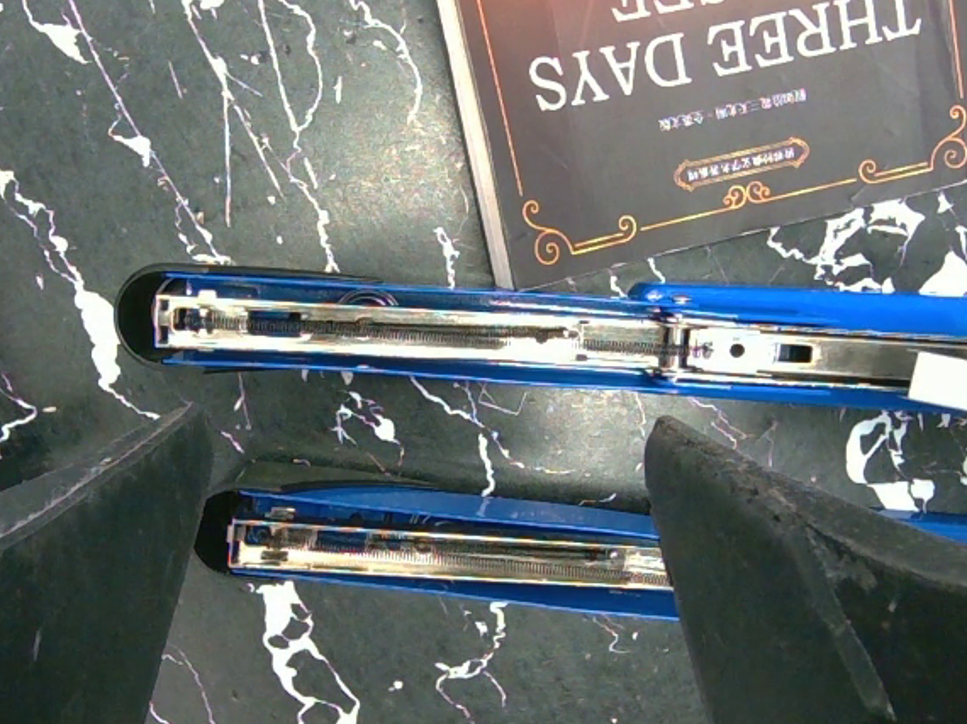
the book at (715, 82) left/right of gripper = right
the book at (715, 82) offset from the jaw tips along pointing direction (centimetres) = 9.7
